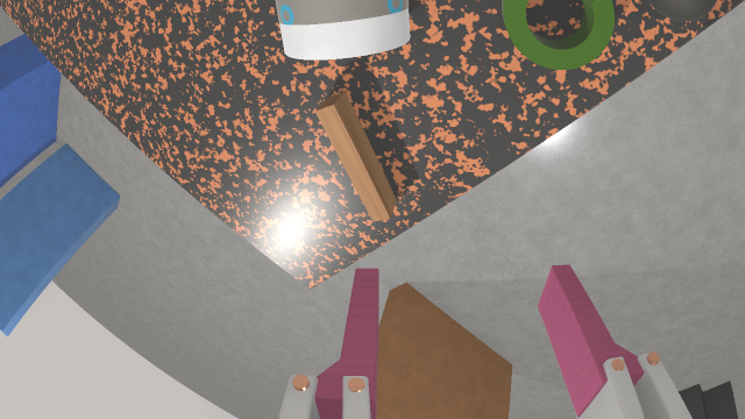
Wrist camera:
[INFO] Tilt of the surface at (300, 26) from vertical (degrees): 73
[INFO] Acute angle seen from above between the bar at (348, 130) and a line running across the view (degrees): 66
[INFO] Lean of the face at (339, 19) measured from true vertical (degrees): 73
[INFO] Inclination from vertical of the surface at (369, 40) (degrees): 52
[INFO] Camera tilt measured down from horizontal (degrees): 47
